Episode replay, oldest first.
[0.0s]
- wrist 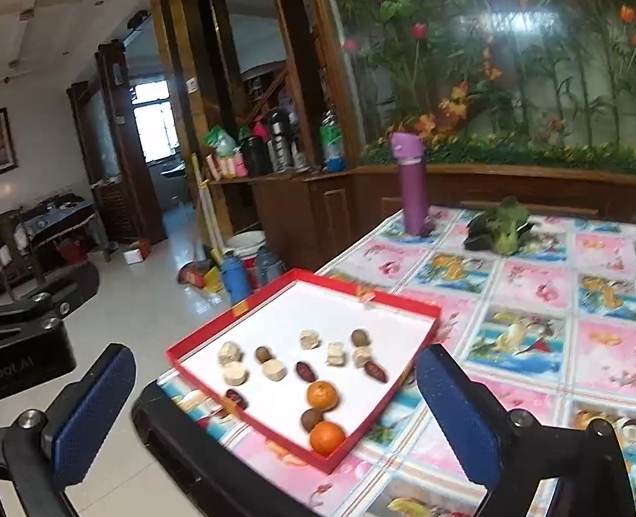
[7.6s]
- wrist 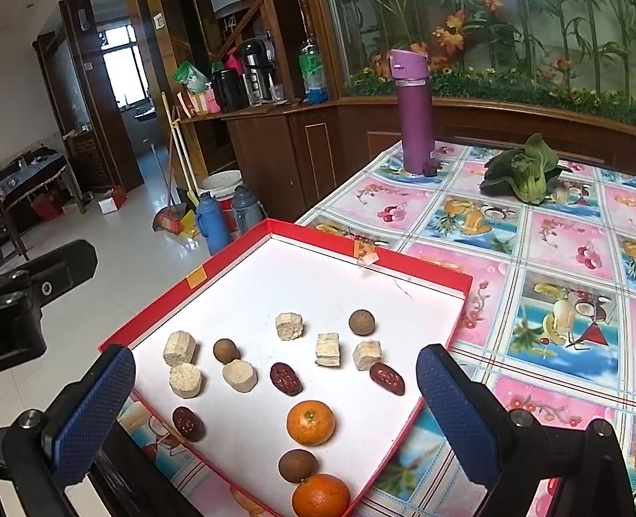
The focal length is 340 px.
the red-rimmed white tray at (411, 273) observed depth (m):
0.3
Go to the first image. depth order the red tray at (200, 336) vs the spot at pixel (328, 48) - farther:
spot at pixel (328, 48)
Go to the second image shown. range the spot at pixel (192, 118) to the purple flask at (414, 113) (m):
1.6
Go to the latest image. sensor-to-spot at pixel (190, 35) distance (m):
1.6
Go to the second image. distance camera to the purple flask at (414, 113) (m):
0.5
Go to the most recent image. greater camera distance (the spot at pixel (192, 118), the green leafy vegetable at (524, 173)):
spot at pixel (192, 118)
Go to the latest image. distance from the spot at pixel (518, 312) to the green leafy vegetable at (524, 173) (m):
0.2
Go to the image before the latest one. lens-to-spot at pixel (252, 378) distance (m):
0.4
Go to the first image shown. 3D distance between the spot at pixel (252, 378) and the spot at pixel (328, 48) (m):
1.6
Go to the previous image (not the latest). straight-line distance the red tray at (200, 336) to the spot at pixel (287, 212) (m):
1.4
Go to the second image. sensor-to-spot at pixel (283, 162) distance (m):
1.6
